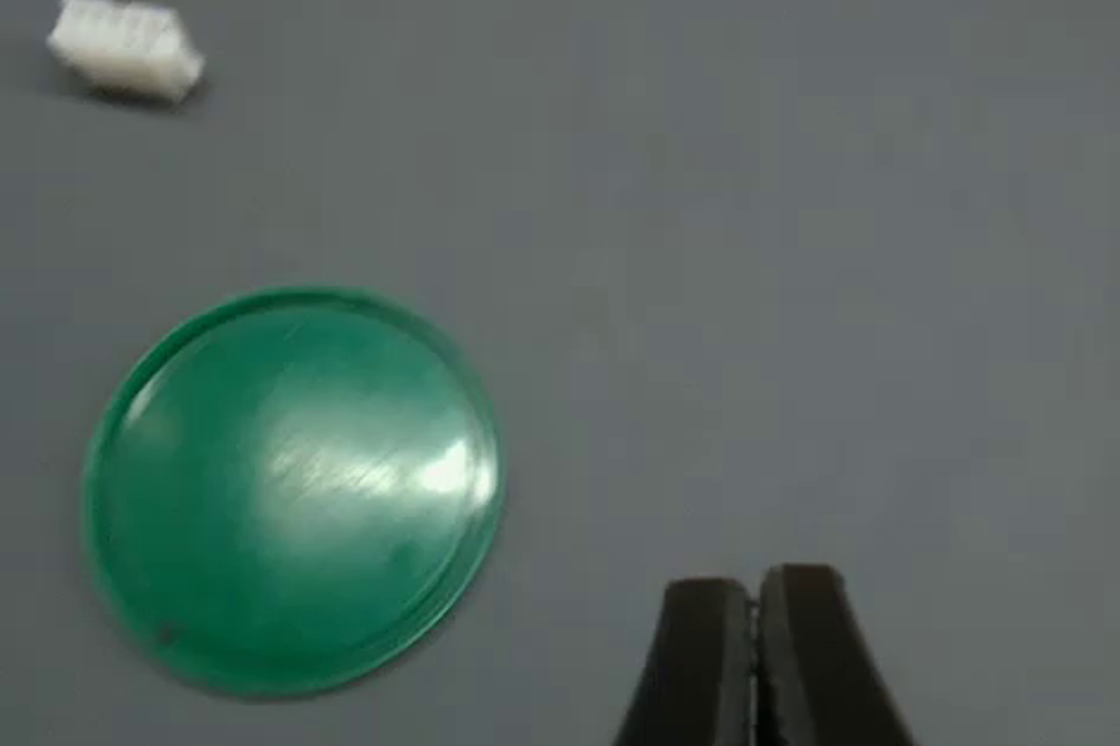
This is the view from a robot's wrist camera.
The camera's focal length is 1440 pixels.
1. Say the green lid is blown leftward. Does it drift toward the edge or the middle of the image?
the edge
2. Reading the photo as a north-up map, which of the green lid or the white terminal would you reach first when walking in from its northern edge?
the white terminal
3. To describe the white terminal compared to the green lid in real life, which word is inaccurate, bigger or smaller?
bigger
